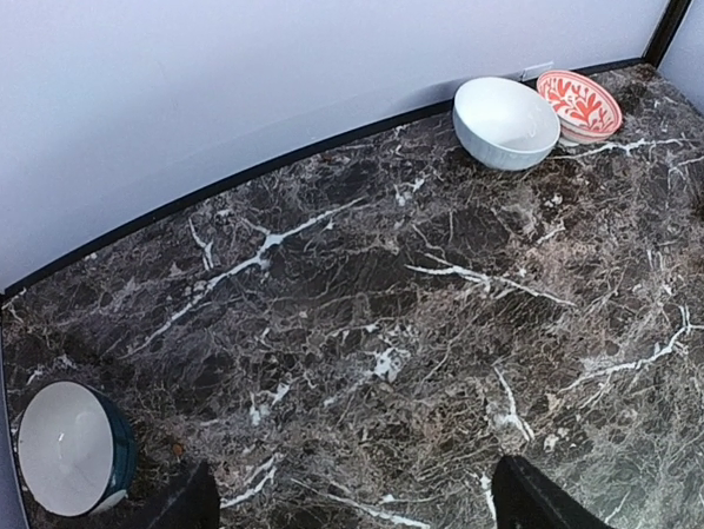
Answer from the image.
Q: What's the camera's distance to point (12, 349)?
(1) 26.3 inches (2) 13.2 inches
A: (2) 13.2 inches
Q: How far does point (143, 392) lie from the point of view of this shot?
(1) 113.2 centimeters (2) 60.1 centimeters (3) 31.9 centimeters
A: (3) 31.9 centimeters
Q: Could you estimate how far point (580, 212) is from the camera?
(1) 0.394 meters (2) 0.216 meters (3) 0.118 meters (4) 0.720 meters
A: (1) 0.394 meters
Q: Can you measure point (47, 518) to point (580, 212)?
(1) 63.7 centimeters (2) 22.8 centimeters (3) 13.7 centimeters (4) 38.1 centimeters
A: (1) 63.7 centimeters
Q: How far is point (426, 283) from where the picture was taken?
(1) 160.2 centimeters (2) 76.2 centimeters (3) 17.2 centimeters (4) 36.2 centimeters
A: (4) 36.2 centimeters
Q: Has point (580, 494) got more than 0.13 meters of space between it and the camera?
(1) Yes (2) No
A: (1) Yes
